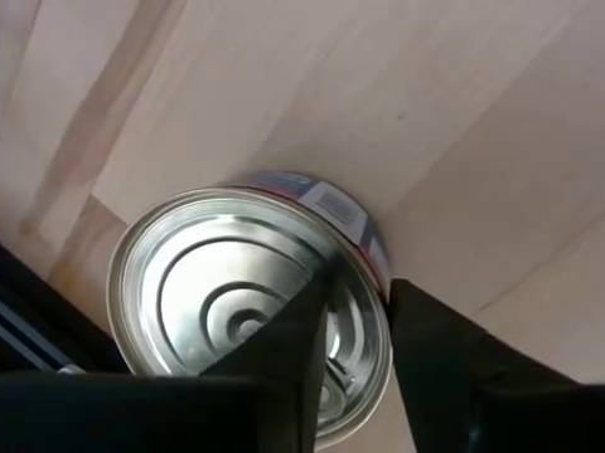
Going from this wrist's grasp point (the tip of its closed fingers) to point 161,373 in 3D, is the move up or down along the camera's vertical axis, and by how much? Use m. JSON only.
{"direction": "down", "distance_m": 0.025}

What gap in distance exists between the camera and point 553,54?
105mm

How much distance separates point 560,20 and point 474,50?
0.021 metres

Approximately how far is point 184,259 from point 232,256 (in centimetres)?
1.4

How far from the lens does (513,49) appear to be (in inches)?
4.23

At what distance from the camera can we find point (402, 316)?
0.084 metres

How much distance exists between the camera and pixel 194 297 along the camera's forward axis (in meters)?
0.114

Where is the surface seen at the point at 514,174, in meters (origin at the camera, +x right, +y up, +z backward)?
(0.062, 0.015, -0.118)

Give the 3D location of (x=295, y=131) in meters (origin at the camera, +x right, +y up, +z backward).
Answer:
(-0.002, 0.030, -0.130)

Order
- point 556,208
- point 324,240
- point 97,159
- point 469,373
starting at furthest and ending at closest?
point 97,159, point 556,208, point 324,240, point 469,373

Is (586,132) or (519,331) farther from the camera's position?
(519,331)

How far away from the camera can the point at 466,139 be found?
0.387ft

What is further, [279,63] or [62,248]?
[62,248]

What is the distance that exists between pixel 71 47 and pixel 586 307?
0.190m

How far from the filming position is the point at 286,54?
4.84 inches

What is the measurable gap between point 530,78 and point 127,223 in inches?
5.67

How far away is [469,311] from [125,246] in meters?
0.110

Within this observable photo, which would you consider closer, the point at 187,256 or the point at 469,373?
the point at 469,373

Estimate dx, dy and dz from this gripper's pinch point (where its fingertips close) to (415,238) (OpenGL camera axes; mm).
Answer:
(24, 16, -23)

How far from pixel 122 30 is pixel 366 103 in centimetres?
8.3

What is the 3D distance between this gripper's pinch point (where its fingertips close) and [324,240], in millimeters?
22

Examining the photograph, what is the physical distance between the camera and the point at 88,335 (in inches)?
7.07

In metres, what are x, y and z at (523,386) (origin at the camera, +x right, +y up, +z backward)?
(0.031, -0.023, -0.057)

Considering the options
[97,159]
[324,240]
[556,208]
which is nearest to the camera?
[324,240]

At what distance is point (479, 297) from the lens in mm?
134

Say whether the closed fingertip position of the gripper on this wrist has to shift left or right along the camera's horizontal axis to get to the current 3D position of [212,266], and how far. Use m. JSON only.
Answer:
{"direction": "left", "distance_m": 0.036}

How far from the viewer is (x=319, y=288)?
100 millimetres
